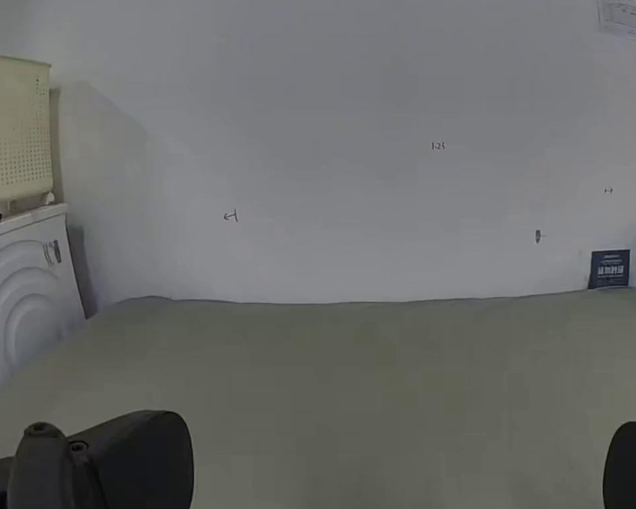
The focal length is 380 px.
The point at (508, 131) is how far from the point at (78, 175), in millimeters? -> 1487 mm.
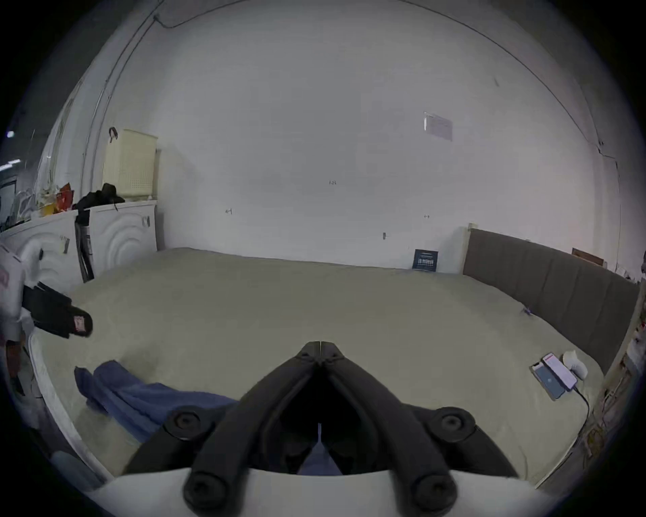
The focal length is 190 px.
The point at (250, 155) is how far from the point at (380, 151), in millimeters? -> 785 mm.
